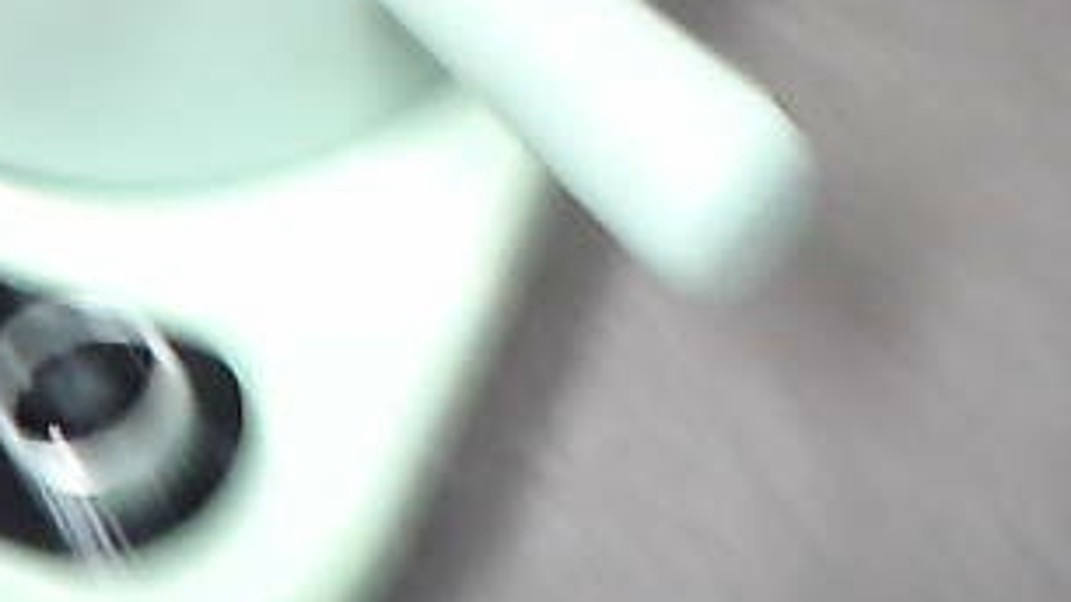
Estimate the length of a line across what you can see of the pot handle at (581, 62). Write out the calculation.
True span ~ 2.8 cm
Edge pixels: (518, 130), (640, 0)
Apparent span = sqrt((640 - 518)**2 + (130 - 0)**2) = 178 px
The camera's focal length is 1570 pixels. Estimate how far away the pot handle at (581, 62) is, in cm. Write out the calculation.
Depth = focal length * true span / apparent span = 1570 * 2.8 / 178 = 24.7 cm
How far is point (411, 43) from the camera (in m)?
0.298
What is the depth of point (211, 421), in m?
0.287
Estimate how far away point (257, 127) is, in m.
0.299
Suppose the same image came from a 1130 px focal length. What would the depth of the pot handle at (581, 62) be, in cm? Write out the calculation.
Depth = focal length * true span / apparent span = 1130 * 2.8 / 178 = 17.8 cm
